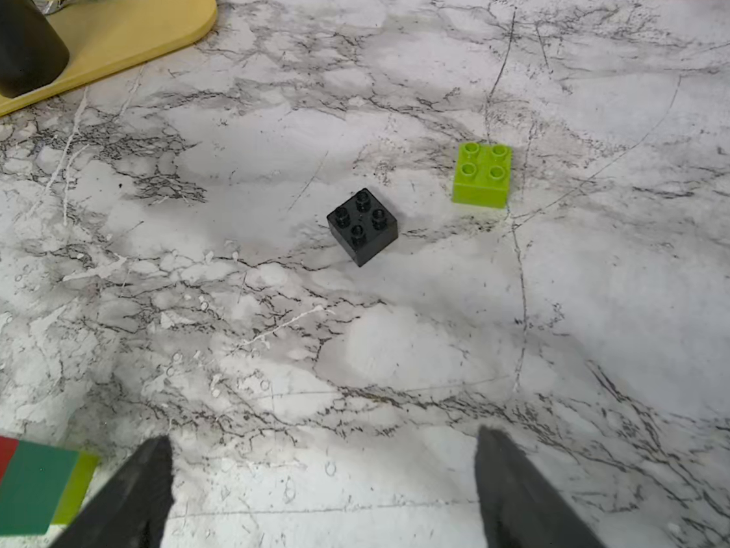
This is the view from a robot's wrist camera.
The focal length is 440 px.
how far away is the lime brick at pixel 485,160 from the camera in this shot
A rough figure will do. 27cm
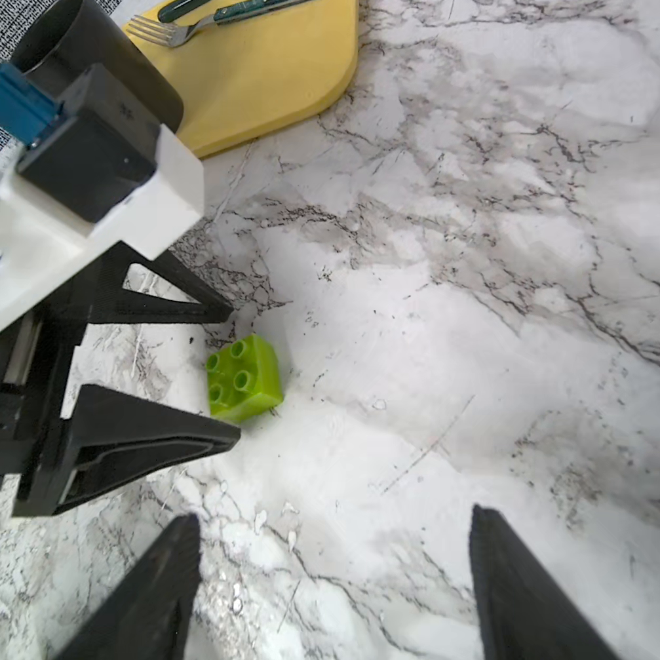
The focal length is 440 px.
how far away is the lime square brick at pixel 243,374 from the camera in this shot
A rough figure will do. 22cm
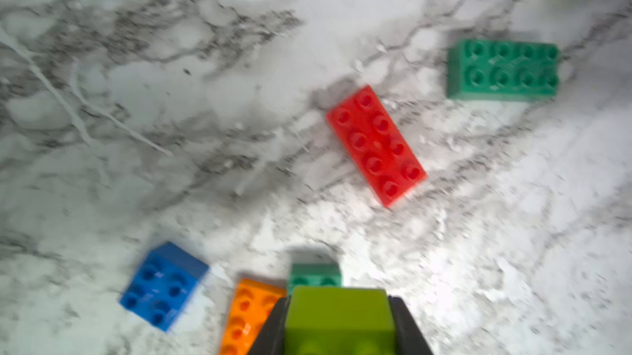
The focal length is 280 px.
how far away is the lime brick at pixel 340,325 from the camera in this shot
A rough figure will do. 7cm
